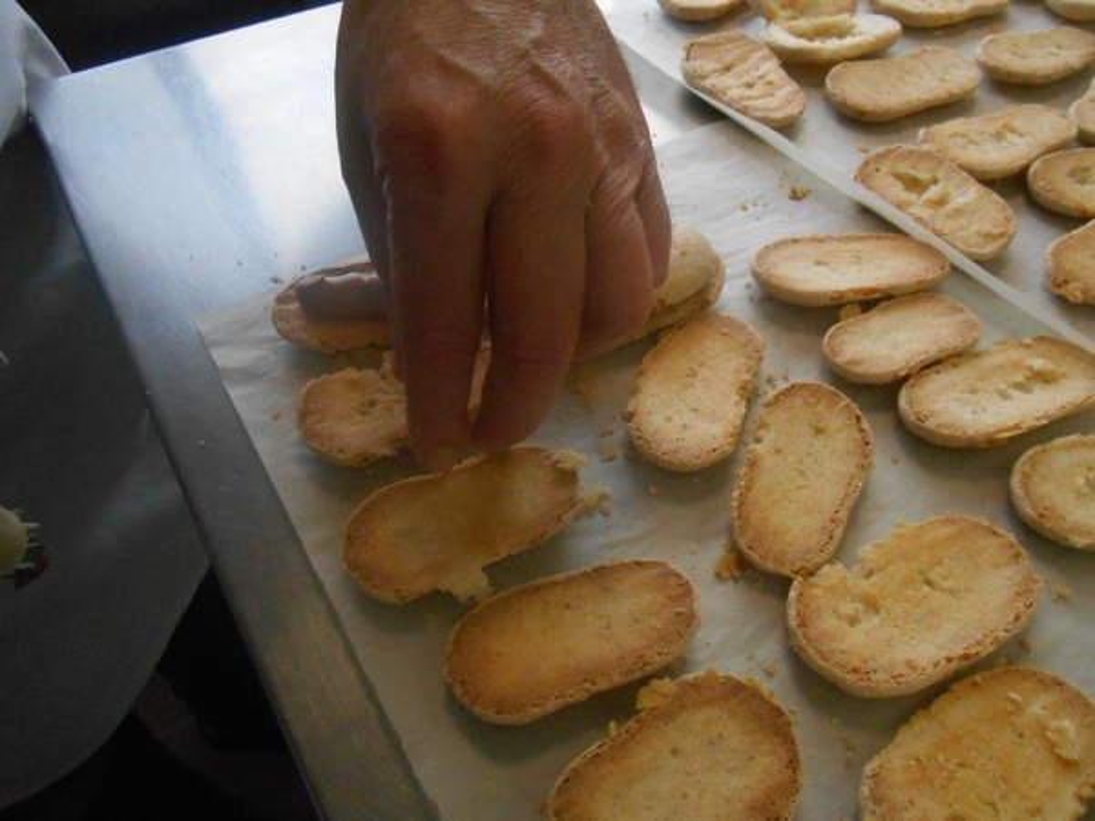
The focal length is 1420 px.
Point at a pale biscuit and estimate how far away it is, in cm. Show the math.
Position in the image: (570, 639)
Edges: (448, 681), (696, 595)
Apparent size = √((696 - 448)² + (681 - 595)²) = 262 px
Real size ≈ 7.2 cm
Distance from the camera = focal length × real size / apparent size = 1420 × 7.2 / 262 = 39.0 cm
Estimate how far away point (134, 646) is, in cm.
49.1
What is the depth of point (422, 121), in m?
0.329
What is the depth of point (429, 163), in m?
0.329
